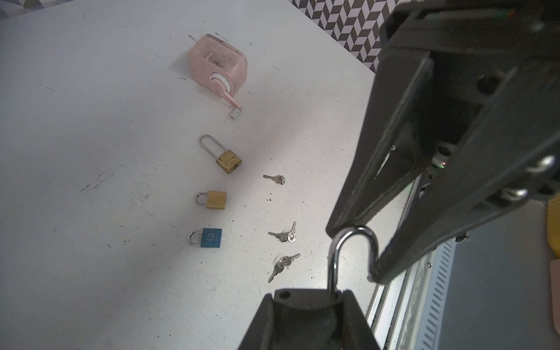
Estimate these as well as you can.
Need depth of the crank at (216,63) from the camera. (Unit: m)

Roughly 0.318 m from the viewpoint.

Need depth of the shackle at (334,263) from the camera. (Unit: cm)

It's about 9.6 cm away.

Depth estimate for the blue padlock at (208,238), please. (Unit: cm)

26.7 cm, roughly.

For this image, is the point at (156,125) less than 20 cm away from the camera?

No

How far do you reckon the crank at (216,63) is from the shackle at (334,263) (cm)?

Around 35.4 cm, point to point.

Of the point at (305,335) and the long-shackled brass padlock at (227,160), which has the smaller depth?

That's the point at (305,335).

